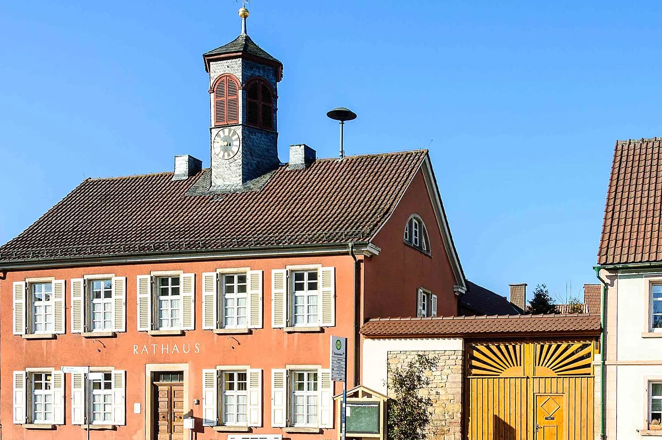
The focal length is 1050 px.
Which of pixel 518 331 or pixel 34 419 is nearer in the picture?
pixel 518 331

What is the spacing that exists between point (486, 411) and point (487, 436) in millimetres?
590

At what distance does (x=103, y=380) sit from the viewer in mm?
30796

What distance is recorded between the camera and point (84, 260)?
3116cm

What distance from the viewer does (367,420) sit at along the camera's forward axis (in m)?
26.1

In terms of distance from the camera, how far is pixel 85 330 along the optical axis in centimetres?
3113

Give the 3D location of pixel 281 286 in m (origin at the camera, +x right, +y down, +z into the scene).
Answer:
(-1.34, 1.81, 28.55)

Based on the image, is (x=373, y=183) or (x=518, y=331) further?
(x=373, y=183)

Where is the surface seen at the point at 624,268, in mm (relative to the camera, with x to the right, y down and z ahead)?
(6701, 1112, 23998)

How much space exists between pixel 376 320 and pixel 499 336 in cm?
349

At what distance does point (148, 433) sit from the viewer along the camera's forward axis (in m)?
29.8

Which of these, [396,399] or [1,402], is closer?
[396,399]

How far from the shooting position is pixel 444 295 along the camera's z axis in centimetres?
3531

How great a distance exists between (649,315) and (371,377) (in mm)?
7133

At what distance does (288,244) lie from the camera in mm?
28275

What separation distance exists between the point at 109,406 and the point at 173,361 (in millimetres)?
2585

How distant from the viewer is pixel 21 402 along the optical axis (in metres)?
31.8

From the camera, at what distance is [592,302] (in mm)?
46412

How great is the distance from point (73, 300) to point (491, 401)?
1318cm

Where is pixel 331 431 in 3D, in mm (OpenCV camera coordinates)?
(22, 5494, 27264)

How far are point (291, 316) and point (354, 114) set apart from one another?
932cm
